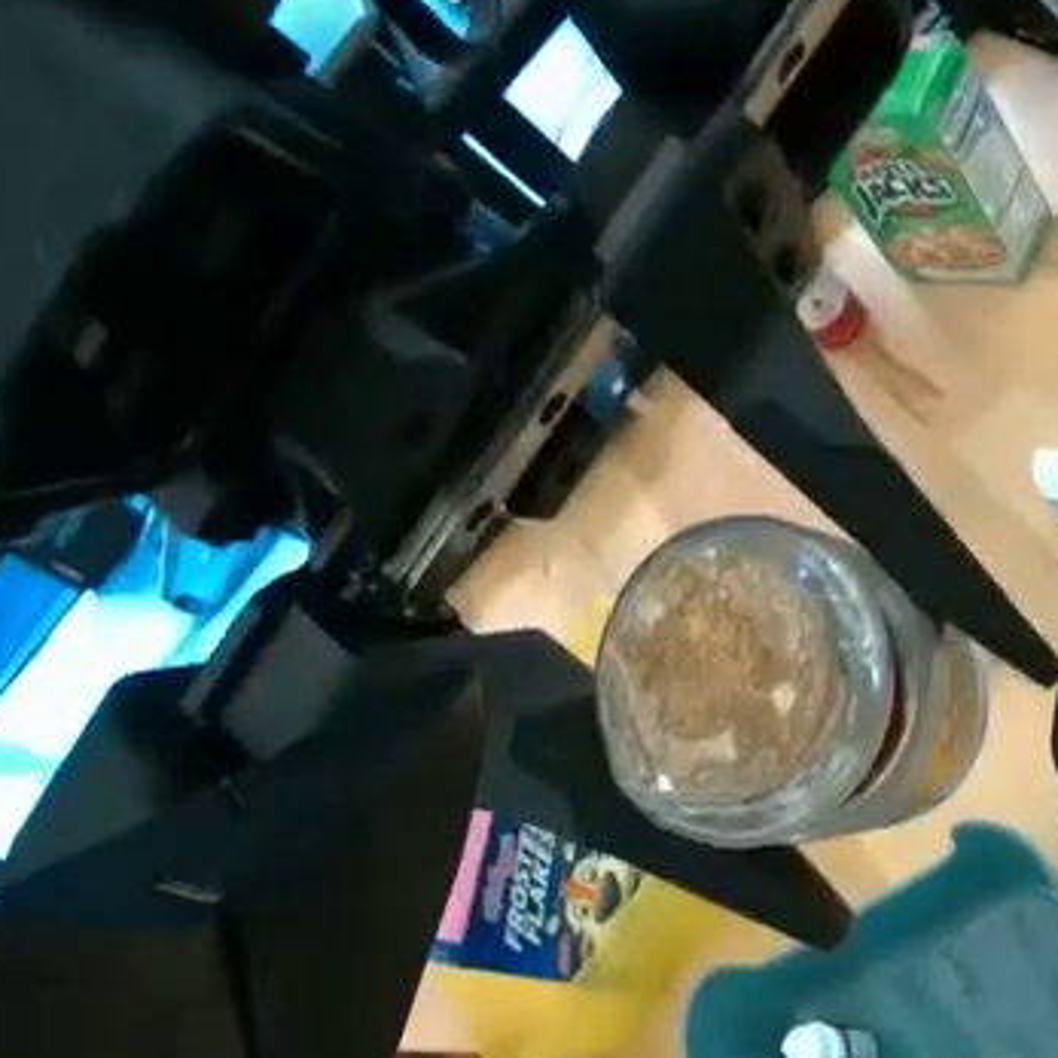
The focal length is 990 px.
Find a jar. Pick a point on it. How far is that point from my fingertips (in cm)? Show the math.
Where the fingertips would meet: pixel (765, 709), depth ≈ 11.0 cm
Jar: pixel (754, 696), depth ≈ 11.5 cm
Forward = object depth - fingertip depth = 11.5 - 11.0 = 0.5 cm
Right of the fingertips ≈ -0.1 cm
Down from the fingertips ≈ 0.0 cm
Straight-line distance = √(forward² + right² + down²) = √(0.5² + (-0.1)² + 0.0²) = 0.5 cm
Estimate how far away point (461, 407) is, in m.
0.136
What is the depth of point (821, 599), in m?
0.116
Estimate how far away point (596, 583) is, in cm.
59.1
